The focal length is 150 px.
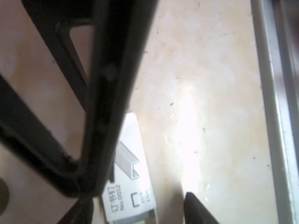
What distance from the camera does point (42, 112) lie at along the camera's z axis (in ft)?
0.33

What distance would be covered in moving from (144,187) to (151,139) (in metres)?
0.03

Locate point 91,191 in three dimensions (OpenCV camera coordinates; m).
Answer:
(-0.020, 0.026, 0.049)

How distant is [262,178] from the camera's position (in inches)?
4.37

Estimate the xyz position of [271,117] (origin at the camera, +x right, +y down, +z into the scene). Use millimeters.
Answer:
(91, 4, 119)

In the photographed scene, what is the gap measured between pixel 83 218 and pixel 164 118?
0.08 metres

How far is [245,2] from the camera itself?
134 millimetres

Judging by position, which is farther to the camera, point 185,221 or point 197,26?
point 197,26

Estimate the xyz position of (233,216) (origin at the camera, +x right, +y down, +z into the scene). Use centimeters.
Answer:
(5.8, 6.7, 10.4)

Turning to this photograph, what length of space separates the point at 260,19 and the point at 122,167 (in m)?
0.15

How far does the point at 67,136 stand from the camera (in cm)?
9.9

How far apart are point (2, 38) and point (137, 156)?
0.13m

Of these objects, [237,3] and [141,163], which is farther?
[237,3]

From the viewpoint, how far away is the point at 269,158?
0.374 feet

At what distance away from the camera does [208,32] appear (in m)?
0.12

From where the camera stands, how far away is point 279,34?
131 mm

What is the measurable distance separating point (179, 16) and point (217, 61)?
1.80 inches

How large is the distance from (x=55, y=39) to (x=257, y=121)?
143 mm

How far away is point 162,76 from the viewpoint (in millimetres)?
115

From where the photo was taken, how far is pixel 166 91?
0.11 meters

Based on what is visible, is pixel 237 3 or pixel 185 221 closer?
pixel 185 221
